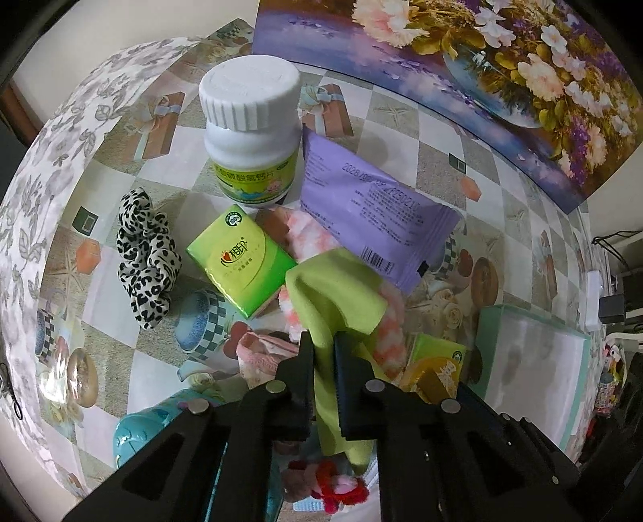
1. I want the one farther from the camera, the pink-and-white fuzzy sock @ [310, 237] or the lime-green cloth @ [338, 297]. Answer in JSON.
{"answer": "pink-and-white fuzzy sock"}
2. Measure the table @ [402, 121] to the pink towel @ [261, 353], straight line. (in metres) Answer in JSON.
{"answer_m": 0.270}
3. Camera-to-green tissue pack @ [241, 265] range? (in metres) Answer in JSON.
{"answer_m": 0.147}
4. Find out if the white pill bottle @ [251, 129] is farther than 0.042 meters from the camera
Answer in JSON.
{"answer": true}
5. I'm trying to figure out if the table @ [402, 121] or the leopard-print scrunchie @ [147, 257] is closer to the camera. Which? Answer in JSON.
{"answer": "leopard-print scrunchie"}
